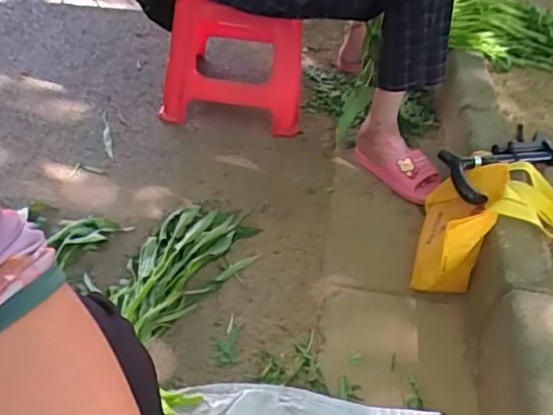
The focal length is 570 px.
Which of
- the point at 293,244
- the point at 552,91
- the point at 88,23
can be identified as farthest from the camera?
the point at 88,23

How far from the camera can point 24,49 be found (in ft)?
4.508

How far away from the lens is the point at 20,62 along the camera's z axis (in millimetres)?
1348

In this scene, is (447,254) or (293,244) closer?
(447,254)

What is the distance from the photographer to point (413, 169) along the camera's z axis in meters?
1.130

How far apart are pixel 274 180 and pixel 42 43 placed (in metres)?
0.708

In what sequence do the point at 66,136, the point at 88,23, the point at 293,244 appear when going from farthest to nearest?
the point at 88,23 > the point at 66,136 > the point at 293,244

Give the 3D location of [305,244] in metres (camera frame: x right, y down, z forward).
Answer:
(0.053, 0.067, 1.033)

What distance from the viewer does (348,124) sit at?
1.280 metres

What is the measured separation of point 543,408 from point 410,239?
0.440m

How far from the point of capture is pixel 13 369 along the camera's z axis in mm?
235

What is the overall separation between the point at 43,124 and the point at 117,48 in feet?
1.082

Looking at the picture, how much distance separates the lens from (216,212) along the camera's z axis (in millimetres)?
1059

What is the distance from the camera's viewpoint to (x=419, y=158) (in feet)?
3.801

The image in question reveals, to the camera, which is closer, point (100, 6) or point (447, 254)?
point (447, 254)

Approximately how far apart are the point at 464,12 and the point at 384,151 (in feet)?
1.513

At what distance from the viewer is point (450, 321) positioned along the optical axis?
92.3 cm

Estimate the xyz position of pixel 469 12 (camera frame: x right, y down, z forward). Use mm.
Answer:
(471, -476, 1373)

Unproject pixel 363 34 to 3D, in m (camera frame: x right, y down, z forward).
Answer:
(0.195, -0.387, 1.265)

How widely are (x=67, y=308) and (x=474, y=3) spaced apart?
4.558ft

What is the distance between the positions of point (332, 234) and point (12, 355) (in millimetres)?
844

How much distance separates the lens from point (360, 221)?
108.8cm
